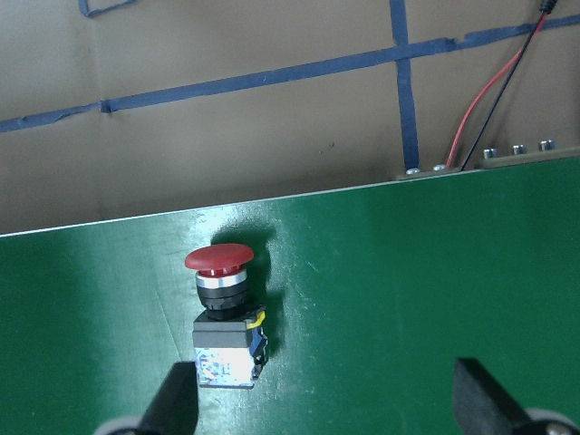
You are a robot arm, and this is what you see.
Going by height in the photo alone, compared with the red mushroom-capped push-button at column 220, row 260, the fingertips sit lower.
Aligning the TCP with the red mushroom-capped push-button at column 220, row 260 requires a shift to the left.
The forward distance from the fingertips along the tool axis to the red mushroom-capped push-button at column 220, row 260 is 8.6 cm.
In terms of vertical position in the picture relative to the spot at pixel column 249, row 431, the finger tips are further up.
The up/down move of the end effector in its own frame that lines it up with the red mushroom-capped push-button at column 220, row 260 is 2.4 cm up.
